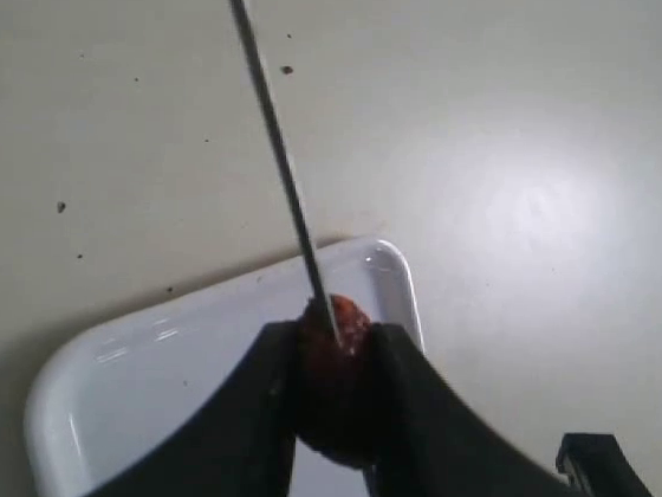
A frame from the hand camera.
Operator: Can you measure the point at (287, 127) to the point at (372, 341) in cm? Format: JSON
Robot: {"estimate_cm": 19.6}
Operator: Under 10 centimeters from the camera, the point at (58, 166)? Format: JSON
Robot: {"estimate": false}
Operator: Can you tell if the point at (372, 341) is more than 8.3 centimeters away from the camera? Format: JSON
Robot: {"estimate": true}
Operator: At what distance from the camera does the point at (232, 28) appear in cm? Format: JSON
Robot: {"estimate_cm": 27.0}
Operator: Is the point at (419, 55) out past 10 centimeters from the camera? Format: JSON
Robot: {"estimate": true}
